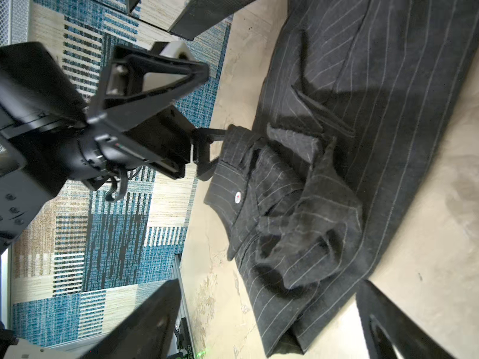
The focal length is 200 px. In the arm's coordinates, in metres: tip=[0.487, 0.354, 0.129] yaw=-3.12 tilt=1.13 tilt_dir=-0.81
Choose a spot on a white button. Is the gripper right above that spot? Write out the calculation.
White button: at (237, 196)
Going straight down, the gripper lands at: (372, 270)
Gap right in the image ≈ -0.110 m
Gap up in the image ≈ 0.063 m
Image right, in the arm's axes = (cos(yaw), sin(yaw)) = (cos(-3.12), sin(-3.12)) = (-1.000, -0.022)
Image up, in the arm's axes = (-sin(yaw), cos(yaw)) = (0.022, -1.000)
Move = gap right × image right + gap up × image up = -0.110 × (-1.000, -0.022) + 0.063 × (0.022, -1.000) = (0.111, -0.061) m
Goal = tip + move = (0.487, 0.354) + (0.111, -0.061) = (0.598, 0.293) m
Distance to move = √(0.111² + (-0.061)²) = 0.127 m
Lined up (within 0.02 m)? 0.127 ≥ 0.02, so no
